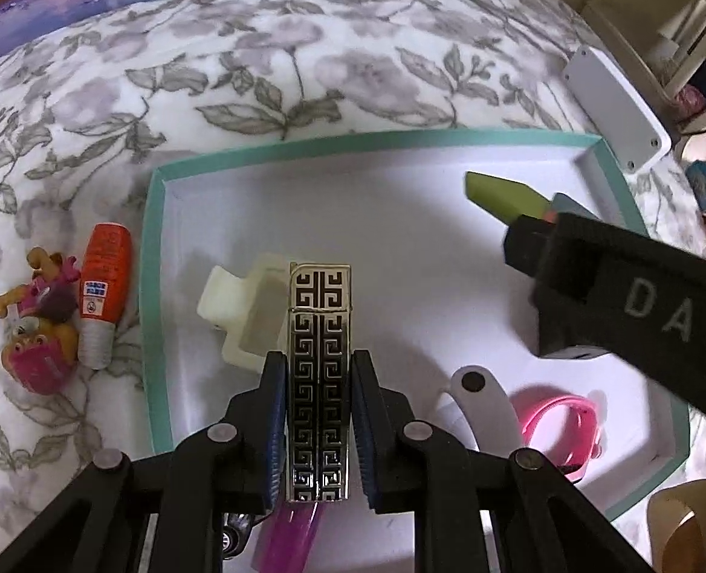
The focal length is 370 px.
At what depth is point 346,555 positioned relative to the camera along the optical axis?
5.71 inches

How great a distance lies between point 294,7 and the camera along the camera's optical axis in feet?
0.833

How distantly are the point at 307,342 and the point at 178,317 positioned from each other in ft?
0.296

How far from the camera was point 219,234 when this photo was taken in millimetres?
184

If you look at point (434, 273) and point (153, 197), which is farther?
point (434, 273)

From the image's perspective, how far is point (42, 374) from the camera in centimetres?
12.8

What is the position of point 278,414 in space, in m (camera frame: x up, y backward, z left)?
(-0.032, -0.086, 0.018)

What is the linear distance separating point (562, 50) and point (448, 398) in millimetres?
365

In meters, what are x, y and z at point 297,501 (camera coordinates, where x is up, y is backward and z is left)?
(-0.075, -0.112, 0.017)

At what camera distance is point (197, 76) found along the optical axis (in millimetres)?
216

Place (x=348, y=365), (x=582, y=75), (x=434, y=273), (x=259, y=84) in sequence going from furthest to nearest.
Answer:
(x=582, y=75) > (x=259, y=84) > (x=434, y=273) > (x=348, y=365)

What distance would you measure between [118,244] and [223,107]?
115 mm

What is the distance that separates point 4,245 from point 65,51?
0.214 meters

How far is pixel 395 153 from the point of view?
197 millimetres

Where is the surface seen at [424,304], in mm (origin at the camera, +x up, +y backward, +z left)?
(-9, -186, -36)

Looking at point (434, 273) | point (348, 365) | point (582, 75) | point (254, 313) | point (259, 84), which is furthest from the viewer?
point (582, 75)

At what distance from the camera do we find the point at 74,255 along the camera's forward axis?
17.2cm

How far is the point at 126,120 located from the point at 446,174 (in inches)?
8.59

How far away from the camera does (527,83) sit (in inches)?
9.89

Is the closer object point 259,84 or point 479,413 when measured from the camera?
point 479,413

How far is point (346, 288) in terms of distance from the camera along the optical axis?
12.0cm

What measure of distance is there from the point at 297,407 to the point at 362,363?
0.025 m

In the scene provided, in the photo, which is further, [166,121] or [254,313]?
[166,121]
